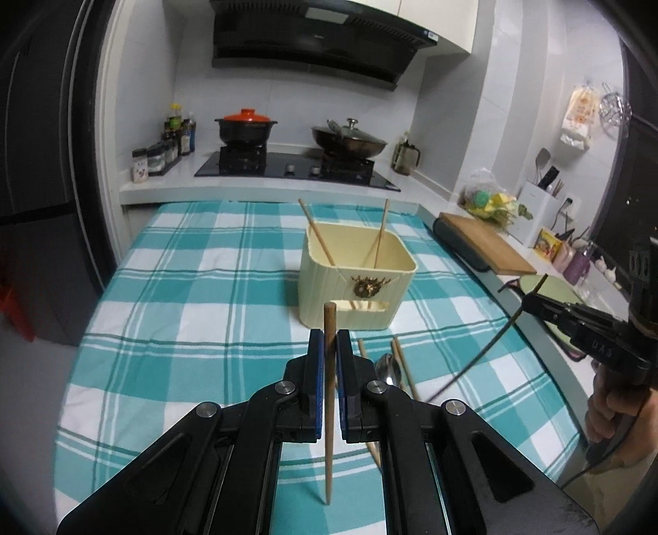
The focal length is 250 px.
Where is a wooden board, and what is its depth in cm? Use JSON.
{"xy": [476, 233], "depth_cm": 66.9}
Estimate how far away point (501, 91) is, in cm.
66.5
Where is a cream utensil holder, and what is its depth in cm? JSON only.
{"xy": [382, 287], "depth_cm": 34.7}
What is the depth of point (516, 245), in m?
0.757
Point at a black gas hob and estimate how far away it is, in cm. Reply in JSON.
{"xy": [257, 162], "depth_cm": 85.7}
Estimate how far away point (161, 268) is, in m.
0.424
